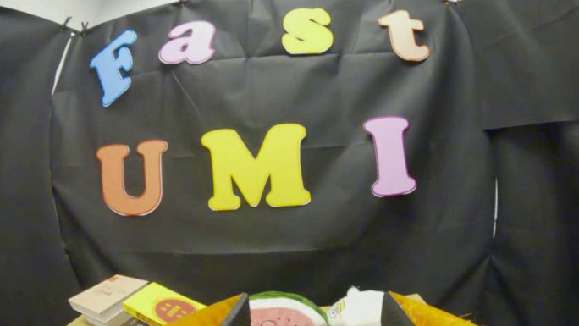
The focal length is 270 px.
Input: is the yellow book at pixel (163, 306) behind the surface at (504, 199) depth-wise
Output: no
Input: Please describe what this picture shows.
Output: The picture shows colourful letters spelling "Fast UMI" on a black cloth backdrop, with books, a watermelon-patterned item and a white object along the bottom, near two orange gripper fingers.
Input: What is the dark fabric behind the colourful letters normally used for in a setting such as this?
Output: It is normally used as a backdrop to cover whatever lies behind it.
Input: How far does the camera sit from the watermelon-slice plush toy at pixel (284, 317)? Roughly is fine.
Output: 584 mm
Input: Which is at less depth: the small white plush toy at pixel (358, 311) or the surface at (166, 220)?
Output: the small white plush toy at pixel (358, 311)
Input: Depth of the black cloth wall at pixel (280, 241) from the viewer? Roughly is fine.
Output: 892 mm
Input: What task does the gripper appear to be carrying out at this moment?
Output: No clear task; nothing is visibly being held.
